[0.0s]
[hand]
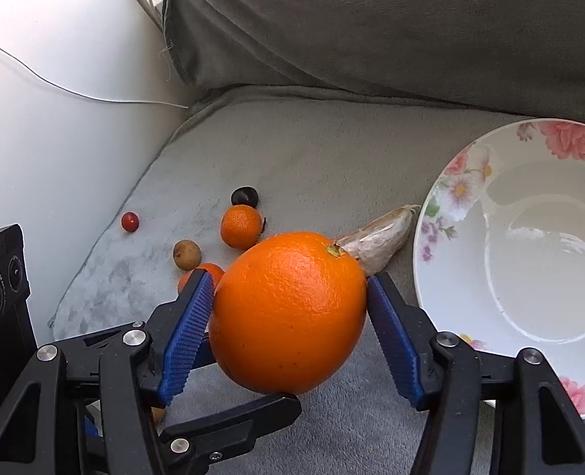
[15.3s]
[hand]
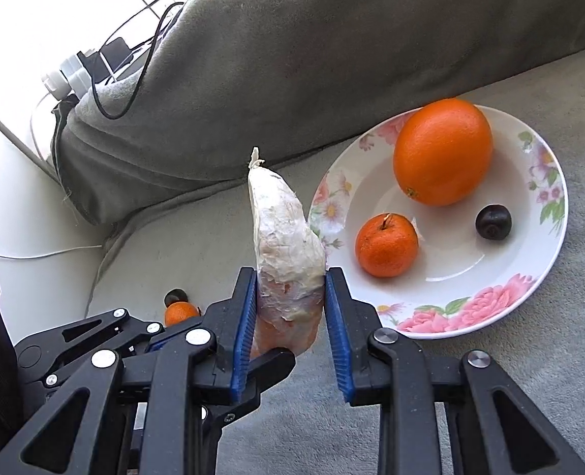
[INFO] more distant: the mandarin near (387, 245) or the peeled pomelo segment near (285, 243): mandarin
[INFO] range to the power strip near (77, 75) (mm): 290
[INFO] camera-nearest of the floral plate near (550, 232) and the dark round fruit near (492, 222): floral plate
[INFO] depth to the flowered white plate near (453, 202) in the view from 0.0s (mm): 167
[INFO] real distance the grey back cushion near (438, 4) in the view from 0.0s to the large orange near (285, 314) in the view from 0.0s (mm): 208
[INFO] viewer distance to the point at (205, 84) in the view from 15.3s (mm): 243
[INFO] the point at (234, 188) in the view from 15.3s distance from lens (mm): 365
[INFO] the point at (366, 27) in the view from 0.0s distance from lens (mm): 202
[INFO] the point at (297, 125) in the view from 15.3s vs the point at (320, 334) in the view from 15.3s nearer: point at (320, 334) in the view from 15.3s
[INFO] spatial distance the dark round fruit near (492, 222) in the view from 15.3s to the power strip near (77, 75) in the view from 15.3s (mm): 460
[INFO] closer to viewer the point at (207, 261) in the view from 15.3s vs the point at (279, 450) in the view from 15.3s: point at (279, 450) in the view from 15.3s
